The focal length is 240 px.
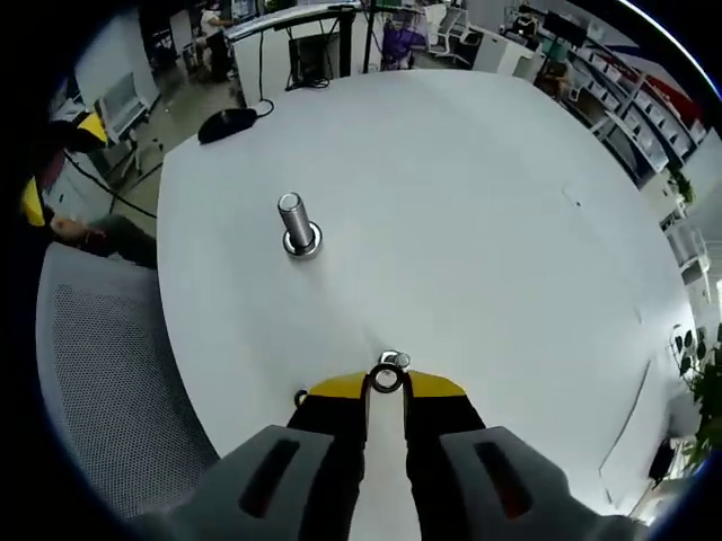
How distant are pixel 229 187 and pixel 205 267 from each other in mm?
110

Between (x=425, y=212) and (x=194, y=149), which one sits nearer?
(x=425, y=212)

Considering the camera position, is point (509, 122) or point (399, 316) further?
point (509, 122)

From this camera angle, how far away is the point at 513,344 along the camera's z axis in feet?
0.64

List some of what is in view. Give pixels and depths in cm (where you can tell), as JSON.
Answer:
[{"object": "grey mesh chair", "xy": [102, 372]}, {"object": "black mouse", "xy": [229, 122], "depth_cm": 27.6}, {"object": "thick threaded stud", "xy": [297, 223], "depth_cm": 17.1}, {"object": "white table", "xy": [474, 192], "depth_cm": 26.6}, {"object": "small metal washer", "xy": [387, 380]}, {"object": "loose washer", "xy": [300, 397]}]

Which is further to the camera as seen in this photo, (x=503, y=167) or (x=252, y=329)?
(x=503, y=167)

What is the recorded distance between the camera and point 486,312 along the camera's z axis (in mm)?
207

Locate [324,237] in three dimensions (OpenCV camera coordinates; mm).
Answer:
(-52, -31, 225)

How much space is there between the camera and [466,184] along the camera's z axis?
27.1cm

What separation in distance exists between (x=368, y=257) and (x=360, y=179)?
0.325 feet

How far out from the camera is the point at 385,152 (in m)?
0.28

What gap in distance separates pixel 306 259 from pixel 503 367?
0.21 m

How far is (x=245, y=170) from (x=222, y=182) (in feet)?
0.11

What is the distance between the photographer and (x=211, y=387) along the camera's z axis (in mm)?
157

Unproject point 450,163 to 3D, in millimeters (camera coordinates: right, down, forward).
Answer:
(96, -139, 284)

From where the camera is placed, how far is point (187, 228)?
0.22 m

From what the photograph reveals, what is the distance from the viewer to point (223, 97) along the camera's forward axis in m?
1.79

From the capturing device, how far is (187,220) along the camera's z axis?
22.2 cm
